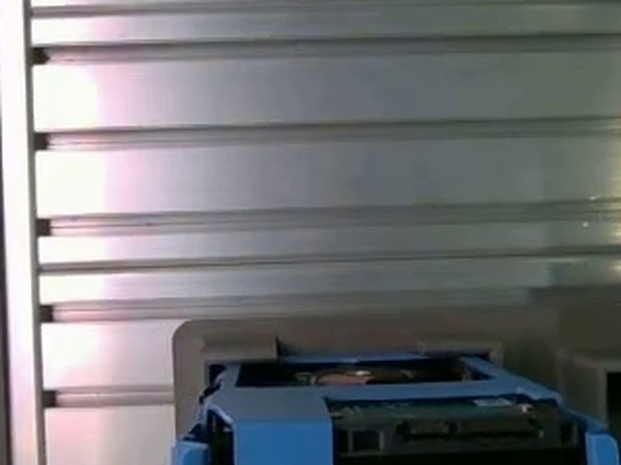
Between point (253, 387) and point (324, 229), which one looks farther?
point (324, 229)

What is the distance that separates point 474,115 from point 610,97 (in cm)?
6.5

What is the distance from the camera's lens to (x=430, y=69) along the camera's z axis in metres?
0.367

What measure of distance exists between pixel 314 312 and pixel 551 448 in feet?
0.545

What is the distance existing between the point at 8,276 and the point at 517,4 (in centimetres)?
26.8

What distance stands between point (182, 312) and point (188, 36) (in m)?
0.128

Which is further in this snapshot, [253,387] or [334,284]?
[334,284]

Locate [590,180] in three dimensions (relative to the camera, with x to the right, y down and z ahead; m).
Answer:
(0.131, -0.024, 0.371)

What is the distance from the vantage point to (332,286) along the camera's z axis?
0.363 m

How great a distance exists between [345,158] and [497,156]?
71mm

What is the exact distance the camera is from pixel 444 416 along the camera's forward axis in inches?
8.49

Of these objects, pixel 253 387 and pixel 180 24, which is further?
pixel 180 24

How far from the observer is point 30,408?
354 millimetres

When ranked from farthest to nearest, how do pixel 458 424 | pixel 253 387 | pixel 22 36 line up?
pixel 22 36 > pixel 253 387 > pixel 458 424

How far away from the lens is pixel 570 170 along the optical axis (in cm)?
37.0

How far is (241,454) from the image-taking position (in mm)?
201

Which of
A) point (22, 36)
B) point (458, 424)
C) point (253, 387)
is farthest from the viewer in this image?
point (22, 36)

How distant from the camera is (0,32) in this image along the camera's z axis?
1.167 ft

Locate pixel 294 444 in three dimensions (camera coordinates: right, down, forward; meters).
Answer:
(-0.004, 0.055, 0.202)

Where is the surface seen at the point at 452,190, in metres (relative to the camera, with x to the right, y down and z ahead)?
(0.066, -0.020, 0.367)

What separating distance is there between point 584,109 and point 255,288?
0.176 metres

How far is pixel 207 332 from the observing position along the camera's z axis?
0.352 m

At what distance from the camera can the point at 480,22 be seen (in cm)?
36.9
